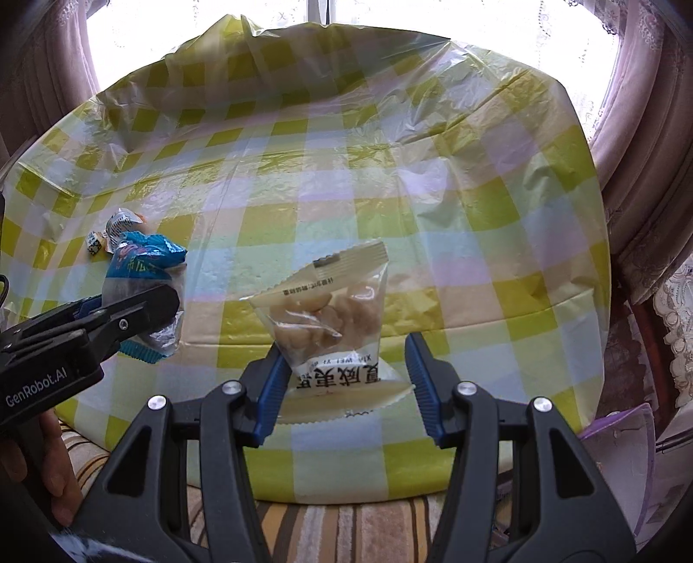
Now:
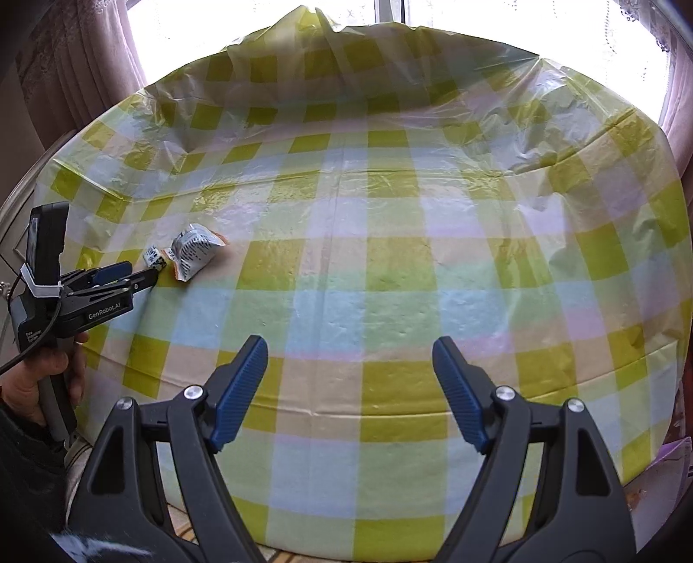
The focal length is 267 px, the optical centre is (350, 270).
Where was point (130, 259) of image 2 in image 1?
[76, 245]
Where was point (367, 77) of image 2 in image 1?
[281, 74]
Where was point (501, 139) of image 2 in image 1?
[394, 116]
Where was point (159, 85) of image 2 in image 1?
[108, 93]
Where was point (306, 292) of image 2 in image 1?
[193, 251]
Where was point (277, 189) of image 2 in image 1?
[190, 176]
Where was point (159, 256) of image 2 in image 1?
[96, 239]
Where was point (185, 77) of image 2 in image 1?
[129, 85]
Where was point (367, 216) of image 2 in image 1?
[251, 191]
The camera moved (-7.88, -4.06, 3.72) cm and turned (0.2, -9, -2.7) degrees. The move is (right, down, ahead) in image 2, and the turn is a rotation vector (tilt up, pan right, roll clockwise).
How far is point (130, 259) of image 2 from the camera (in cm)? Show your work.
Match in image 1: (76, 245)
Lens distortion: too large to triangulate
Estimated depth ≈ 25.9 cm
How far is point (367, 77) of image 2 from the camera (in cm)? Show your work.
Match in image 1: (281, 74)
Lens distortion: too large to triangulate
Estimated depth ≈ 37.1 cm
